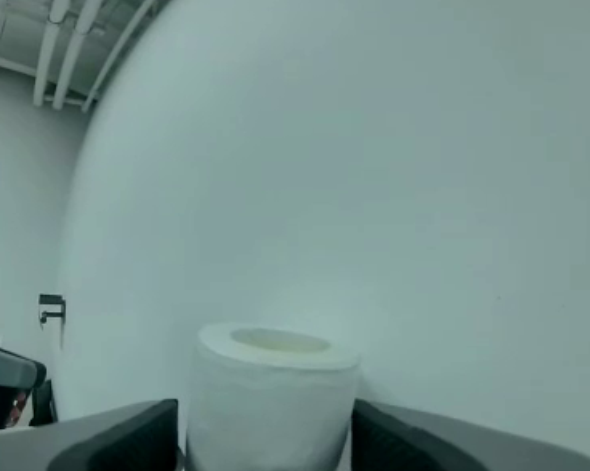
| the spot at (x=311, y=103) vs the spot at (x=387, y=161) nearer | the spot at (x=387, y=161) |
| camera depth of the spot at (x=340, y=106) | 6.6 in |
| the spot at (x=44, y=268) depth (from camera) | 47.0 in |
| the spot at (x=165, y=170)/the spot at (x=88, y=144) farther from lens | the spot at (x=88, y=144) |
| estimated depth of the spot at (x=279, y=250) | 6.4 in |
| the spot at (x=311, y=103) distance from the spot at (x=88, y=144) | 62.2 in |
